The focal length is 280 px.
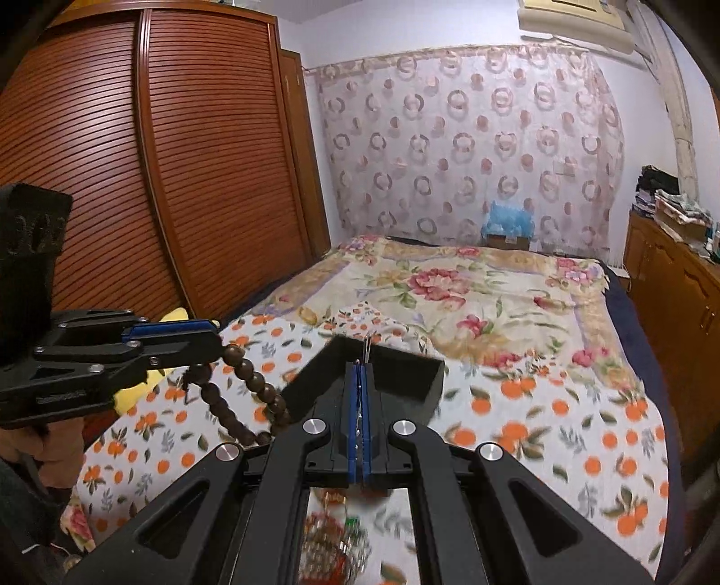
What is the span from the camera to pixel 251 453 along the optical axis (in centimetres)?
7.1

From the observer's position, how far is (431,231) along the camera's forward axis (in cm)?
203.4

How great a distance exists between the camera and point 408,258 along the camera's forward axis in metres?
1.32

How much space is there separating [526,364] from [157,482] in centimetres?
75.1

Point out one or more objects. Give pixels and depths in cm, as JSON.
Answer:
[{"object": "bed", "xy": [563, 405], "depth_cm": 22.4}]

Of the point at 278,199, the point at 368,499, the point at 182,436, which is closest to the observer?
the point at 368,499

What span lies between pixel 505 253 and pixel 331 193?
158.0cm

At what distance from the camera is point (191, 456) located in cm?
24.2

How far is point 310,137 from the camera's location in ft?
6.40

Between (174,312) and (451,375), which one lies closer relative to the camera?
(451,375)

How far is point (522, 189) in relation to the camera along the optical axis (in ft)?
5.12

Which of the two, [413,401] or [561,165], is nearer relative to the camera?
[413,401]

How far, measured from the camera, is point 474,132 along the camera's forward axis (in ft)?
4.96

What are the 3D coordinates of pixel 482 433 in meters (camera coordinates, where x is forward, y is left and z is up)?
(0.230, -0.120, -0.126)

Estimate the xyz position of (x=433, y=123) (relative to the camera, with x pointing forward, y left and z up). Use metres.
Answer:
(1.603, -0.524, 1.268)

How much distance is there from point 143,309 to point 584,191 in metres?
2.44

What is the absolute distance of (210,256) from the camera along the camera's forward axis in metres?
0.92

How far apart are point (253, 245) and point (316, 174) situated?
1.31 m
